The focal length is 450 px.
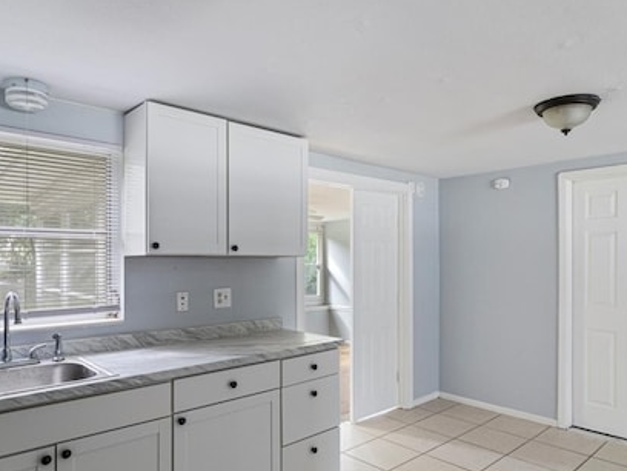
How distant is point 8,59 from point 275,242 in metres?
1.57

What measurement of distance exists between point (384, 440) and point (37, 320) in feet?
8.19

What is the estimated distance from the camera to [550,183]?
3735 mm

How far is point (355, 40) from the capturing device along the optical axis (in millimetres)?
1758

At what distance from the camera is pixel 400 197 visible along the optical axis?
4182 mm

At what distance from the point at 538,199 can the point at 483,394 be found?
1814 millimetres

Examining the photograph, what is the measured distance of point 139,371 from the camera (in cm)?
192

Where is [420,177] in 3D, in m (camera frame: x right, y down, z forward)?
(1.00, -0.53, 4.28)

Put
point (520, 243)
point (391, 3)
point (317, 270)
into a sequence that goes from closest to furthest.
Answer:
point (391, 3) → point (520, 243) → point (317, 270)

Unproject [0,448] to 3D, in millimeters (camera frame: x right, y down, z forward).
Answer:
(-1089, 743, 1524)

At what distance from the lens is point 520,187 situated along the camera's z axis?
3.92 m

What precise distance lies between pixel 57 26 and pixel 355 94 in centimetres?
128

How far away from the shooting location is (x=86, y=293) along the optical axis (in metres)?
2.44

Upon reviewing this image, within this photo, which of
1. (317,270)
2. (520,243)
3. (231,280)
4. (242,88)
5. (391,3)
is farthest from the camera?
(317,270)

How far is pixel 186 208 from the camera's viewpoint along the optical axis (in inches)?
96.9

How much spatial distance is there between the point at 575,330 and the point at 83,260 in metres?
3.62

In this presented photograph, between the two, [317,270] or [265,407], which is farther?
[317,270]

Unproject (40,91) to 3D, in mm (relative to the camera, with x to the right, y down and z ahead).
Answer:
(-1265, -658, 2167)

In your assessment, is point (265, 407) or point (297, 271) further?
point (297, 271)

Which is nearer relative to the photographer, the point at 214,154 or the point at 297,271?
the point at 214,154

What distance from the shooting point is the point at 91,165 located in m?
2.51

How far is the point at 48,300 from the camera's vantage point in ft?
7.57

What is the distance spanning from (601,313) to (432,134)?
79.8 inches
